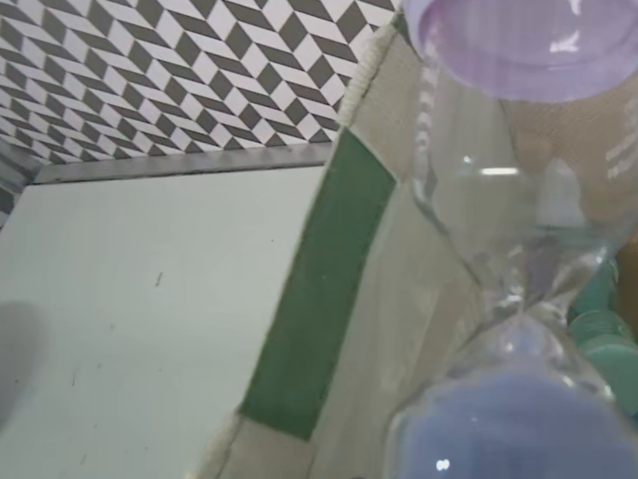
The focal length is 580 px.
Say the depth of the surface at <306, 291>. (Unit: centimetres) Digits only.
15.8
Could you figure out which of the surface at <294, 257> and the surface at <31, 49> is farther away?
surface at <31, 49>
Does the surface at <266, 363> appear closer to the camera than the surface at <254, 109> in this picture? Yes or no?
yes
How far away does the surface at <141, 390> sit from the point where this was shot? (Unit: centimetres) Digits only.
46.7
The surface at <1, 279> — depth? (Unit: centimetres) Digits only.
61.6
